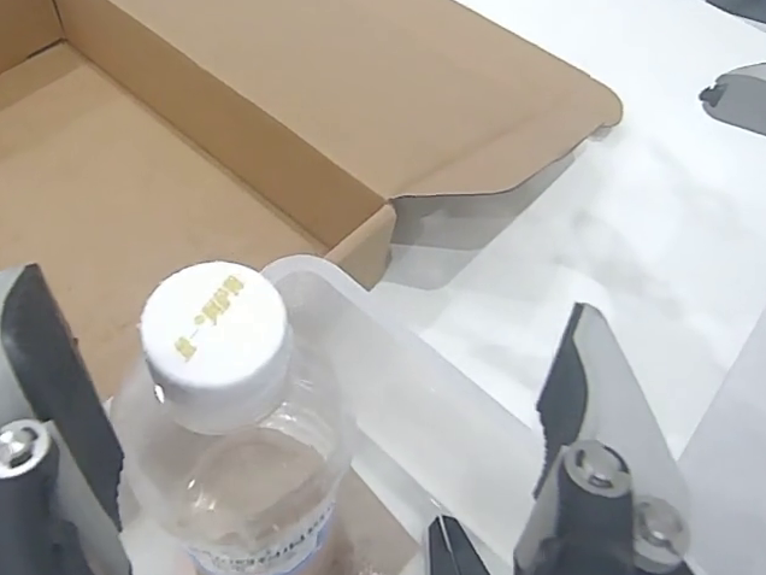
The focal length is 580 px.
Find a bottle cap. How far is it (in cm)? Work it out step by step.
Location: (214, 340)
Edges: (197, 264), (239, 431)
Apparent span = √((239 − 197)² + (431 − 264)²) = 172 px
Real span ≈ 3.6 cm
Distance = focal length × real span ÷ apparent span = 580 × 3.6 ÷ 172 = 12.1 cm
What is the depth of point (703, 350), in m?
0.32
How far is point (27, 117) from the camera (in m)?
0.40
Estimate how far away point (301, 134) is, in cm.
30.6
